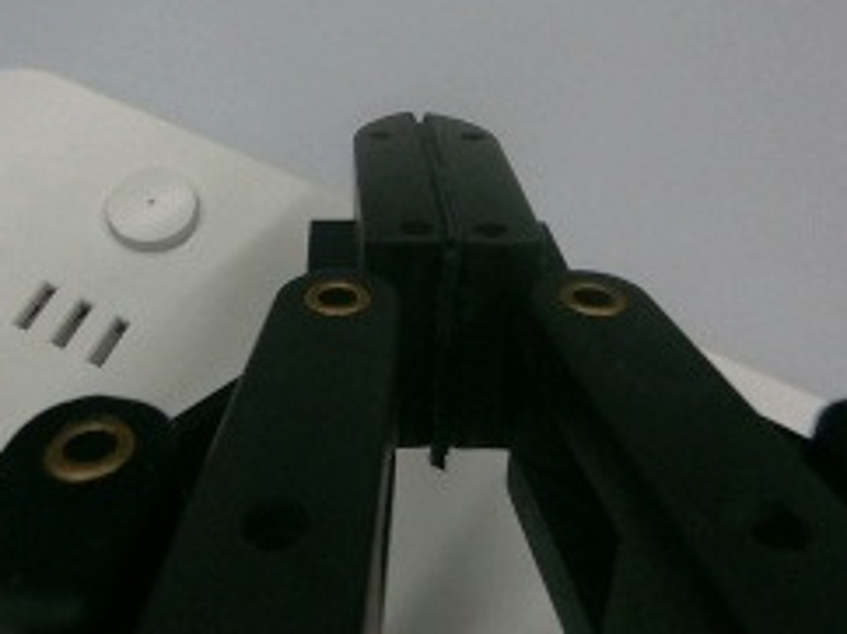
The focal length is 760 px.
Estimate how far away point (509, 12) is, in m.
0.20
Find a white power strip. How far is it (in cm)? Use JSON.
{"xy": [47, 257], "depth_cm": 11.7}
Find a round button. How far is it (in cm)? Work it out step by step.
Position in the image: (155, 197)
Endpoints: (106, 210), (197, 210)
Span in the image = 197 - 106 = 91 px
Actual span ≈ 1.4 cm
Depth = focal length × actual span / span in the image = 760 × 1.4 / 91 = 11.7 cm
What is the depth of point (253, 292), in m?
0.12
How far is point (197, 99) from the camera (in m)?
0.18
